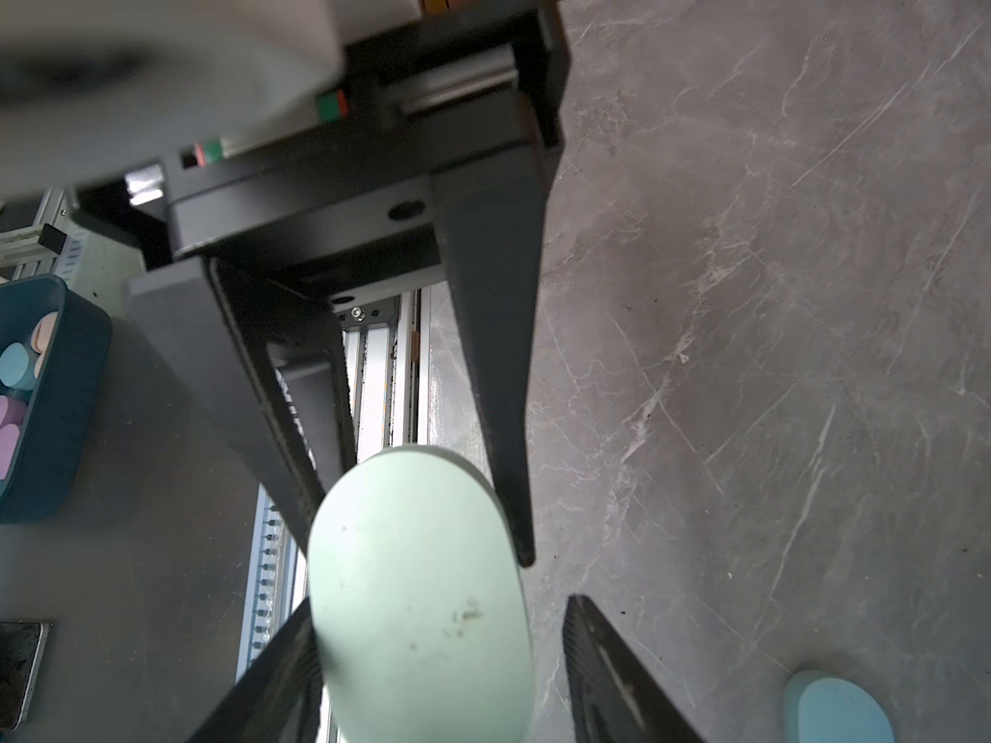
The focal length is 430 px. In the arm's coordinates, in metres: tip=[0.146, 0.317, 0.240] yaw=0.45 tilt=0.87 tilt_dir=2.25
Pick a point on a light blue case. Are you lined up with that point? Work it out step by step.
Light blue case: at (838, 721)
Where the gripper would land if lowered straight down: (440, 616)
Error right in the picture ≈ 0.152 m
Error up in the picture ≈ -0.065 m
Picture right, in the arm's axes = (cos(yaw), sin(yaw)) = (cos(0.45), sin(0.45)) = (0.900, 0.435)
Picture up, in the arm's axes = (-sin(yaw), cos(yaw)) = (-0.435, 0.900)
Move = error right × picture right + error up × picture up = 0.152 × (0.900, 0.435) + (-0.065) × (-0.435, 0.900) = (0.165, 0.008) m
New position = tip + move = (0.146, 0.317) + (0.165, 0.008) = (0.311, 0.325) m
Distance to move = √(0.165² + 0.008²) = 0.165 m
Lined up (within 0.02 m)? 0.165 ≥ 0.02, so no
